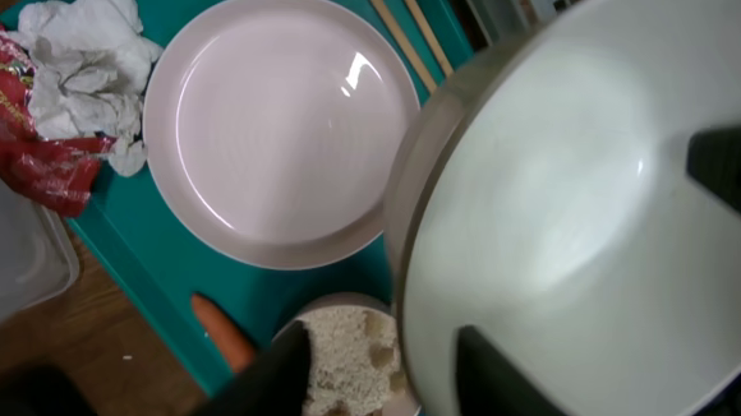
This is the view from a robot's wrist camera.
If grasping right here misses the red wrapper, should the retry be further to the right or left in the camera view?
left
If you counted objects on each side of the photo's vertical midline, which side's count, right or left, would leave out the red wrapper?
right
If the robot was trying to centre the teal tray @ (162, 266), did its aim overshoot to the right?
yes
